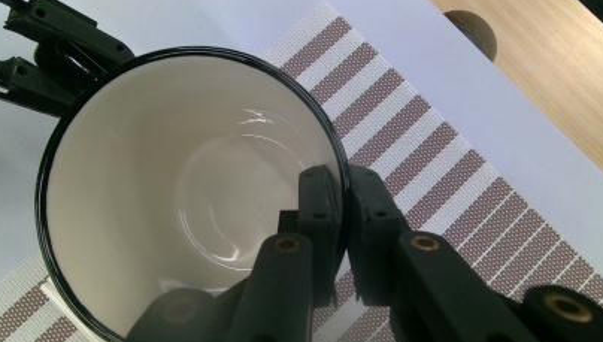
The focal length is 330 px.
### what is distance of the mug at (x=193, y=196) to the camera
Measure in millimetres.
161

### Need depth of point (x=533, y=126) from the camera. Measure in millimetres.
193

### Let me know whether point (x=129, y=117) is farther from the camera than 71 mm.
yes

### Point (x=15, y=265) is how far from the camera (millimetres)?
183

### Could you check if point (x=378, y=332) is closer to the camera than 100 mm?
no

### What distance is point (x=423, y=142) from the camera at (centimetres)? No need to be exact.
19

